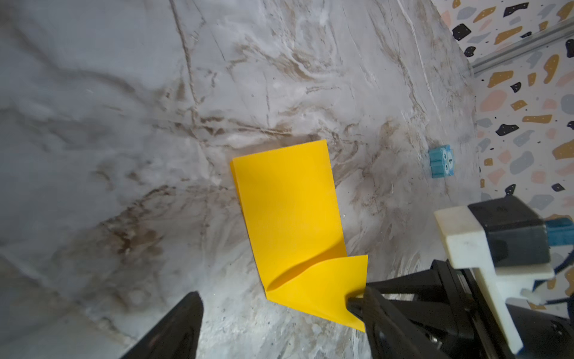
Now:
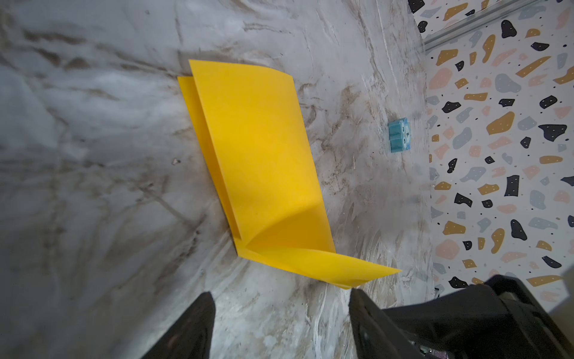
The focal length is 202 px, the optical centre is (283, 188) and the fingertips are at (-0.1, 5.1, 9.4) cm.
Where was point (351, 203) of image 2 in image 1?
[389, 224]
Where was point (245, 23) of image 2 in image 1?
[307, 88]
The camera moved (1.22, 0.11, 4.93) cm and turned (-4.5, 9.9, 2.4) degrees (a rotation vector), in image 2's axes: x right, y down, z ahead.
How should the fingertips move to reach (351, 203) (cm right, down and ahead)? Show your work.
Match in image 1: (389, 224)
Lens distortion: small
Corrected for the turn = (389, 224) rotated by (4.5, -9.9, -2.4) degrees = (348, 202)
Parallax in x = 348 − 351 = -3 px, too small to triangulate
Estimated depth ≈ 24.1 cm
Right of the camera = (x − centre x) × depth ÷ focal length = (351 − 283) × 24.1 ÷ 202 = 8.1 cm
Down from the camera = (y − centre y) × depth ÷ focal length = (203 − 188) × 24.1 ÷ 202 = 1.8 cm
Offset = (right, down, depth) − fingertips = (8.1, 1.8, 24.1) − (-0.1, 5.1, 9.4) = (8.2, -3.3, 14.7) cm
Would the fingertips close on that exact spot? no
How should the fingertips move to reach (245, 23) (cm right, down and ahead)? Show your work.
Match in image 1: (307, 88)
Lens distortion: small
Corrected for the turn = (307, 88) rotated by (4.5, -9.9, -2.4) degrees = (268, 68)
Parallax in y = 68 − 23 = 45 px
Pixels from centre = 68 − 188 = -120 px
Depth = (focal length × move down − pixels from centre × move ahead) ÷ parallax = (202 × 0.11 − (-120) × 4.93) ÷ 45 = (22.22 − (-591.6)) ÷ 45 = 613.82 ÷ 45 = 13.6 cm
Right of the camera ≈ -2.6 cm
Down from the camera ≈ -10.4 cm
Offset = (right, down, depth) − fingertips = (-2.6, -10.4, 13.6) − (-0.1, 5.1, 9.4) = (-2.5, -15.5, 4.2) cm
Would the fingertips close on that exact spot? no
